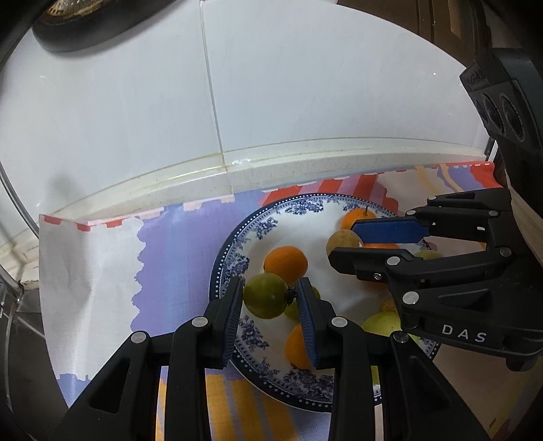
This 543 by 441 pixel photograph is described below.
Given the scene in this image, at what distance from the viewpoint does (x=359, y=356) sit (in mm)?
54

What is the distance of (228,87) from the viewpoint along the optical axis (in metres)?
0.17

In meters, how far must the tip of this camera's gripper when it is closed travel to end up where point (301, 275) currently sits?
0.04

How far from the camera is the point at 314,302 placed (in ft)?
0.29

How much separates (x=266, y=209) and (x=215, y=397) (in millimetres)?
185

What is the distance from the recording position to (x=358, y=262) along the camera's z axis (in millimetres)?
112

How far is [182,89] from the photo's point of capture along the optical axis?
16.2 centimetres

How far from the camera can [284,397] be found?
9.8cm

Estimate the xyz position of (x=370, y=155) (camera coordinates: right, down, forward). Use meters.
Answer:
(0.144, -0.106, 0.260)

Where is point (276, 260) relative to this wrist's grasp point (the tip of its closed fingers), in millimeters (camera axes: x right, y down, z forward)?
(6, -12, 28)

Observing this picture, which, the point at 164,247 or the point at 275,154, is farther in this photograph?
the point at 275,154

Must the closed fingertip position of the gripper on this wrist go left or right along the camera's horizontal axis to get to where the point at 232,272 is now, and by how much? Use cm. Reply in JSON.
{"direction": "left", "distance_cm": 3.1}

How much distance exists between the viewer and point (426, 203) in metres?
0.24

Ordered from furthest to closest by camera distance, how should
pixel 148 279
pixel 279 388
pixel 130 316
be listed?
1. pixel 148 279
2. pixel 130 316
3. pixel 279 388

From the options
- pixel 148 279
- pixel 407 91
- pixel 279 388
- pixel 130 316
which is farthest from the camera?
pixel 407 91

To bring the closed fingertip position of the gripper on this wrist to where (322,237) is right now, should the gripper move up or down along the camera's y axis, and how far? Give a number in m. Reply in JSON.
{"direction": "up", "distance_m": 0.028}

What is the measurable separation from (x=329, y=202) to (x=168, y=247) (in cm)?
18.6

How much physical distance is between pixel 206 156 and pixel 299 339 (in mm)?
210

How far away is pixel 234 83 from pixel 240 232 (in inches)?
6.13

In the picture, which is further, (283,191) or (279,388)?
(283,191)

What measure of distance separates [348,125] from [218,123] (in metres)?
0.17

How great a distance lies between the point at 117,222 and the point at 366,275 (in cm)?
26.3

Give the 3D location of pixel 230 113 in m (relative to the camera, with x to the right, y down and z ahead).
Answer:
(-0.042, -0.126, 0.197)

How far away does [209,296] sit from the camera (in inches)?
5.97

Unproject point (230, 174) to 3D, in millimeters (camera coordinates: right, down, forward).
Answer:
(-46, -65, 234)

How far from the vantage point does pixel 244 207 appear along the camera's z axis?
0.23m

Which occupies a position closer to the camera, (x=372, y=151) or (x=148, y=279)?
(x=148, y=279)
